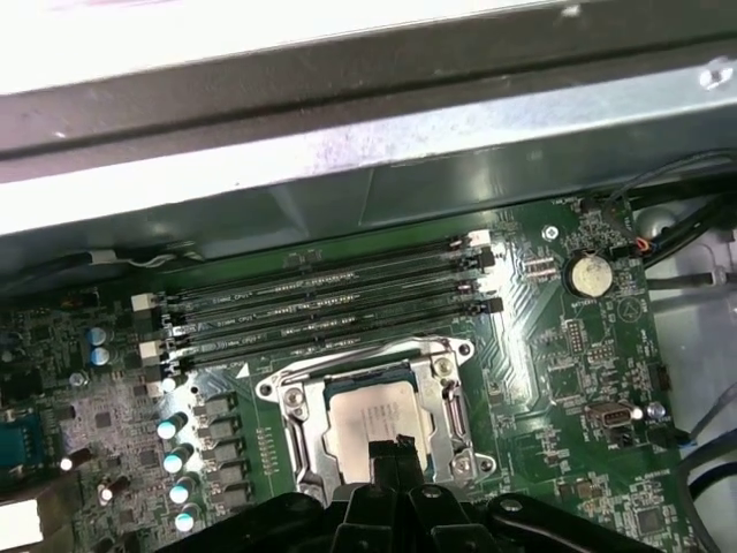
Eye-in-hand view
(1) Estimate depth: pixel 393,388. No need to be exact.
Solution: 21cm
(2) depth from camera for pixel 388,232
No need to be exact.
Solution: 21cm
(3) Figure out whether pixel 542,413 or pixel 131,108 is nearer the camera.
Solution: Pixel 131,108
